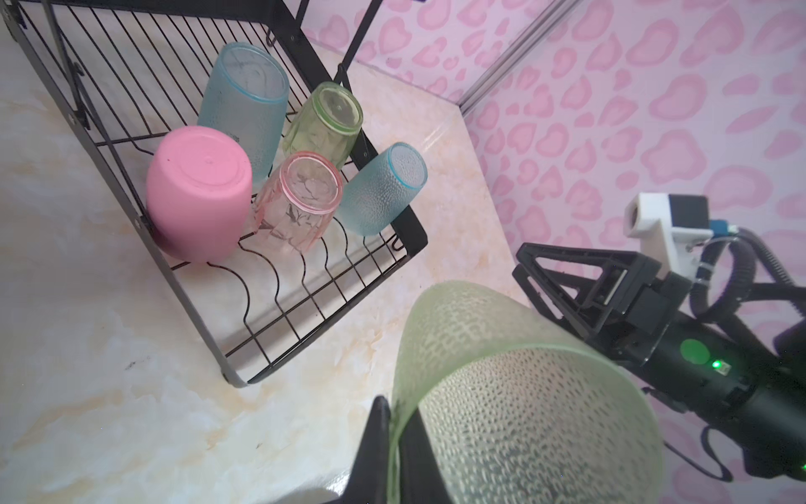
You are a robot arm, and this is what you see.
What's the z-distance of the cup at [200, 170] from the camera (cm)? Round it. 20
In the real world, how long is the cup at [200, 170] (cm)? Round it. 12
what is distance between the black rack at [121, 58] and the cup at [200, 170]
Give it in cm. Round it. 23
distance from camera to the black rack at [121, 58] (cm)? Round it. 30
